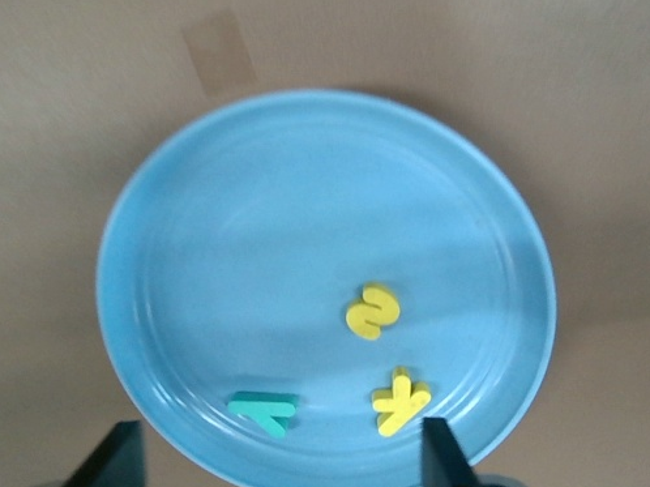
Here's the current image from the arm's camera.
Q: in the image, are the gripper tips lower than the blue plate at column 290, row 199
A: yes
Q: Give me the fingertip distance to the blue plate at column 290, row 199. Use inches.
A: 3.8 in
